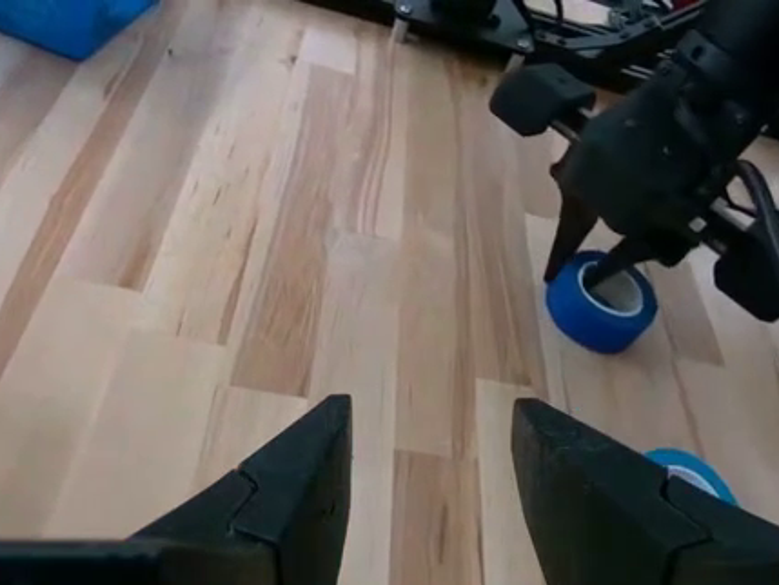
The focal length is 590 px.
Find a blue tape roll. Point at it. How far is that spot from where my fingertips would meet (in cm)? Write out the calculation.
Where the fingertips would meet: pixel (438, 435), depth ≈ 11.0 cm
Blue tape roll: pixel (603, 326), depth ≈ 34.5 cm
Ahead = object depth - fingertip depth = 34.5 - 11.0 = 23.5 cm
Right of the fingertips ≈ 11.9 cm
Down from the fingertips ≈ -2.3 cm
Total distance = sqrt(ahead^2 + right^2 + down^2) = sqrt(23.5^2 + 11.9^2 + (-2.3)^2) = 26.4 cm
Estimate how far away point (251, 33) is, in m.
0.45
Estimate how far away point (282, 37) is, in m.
0.46
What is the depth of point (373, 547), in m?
0.26
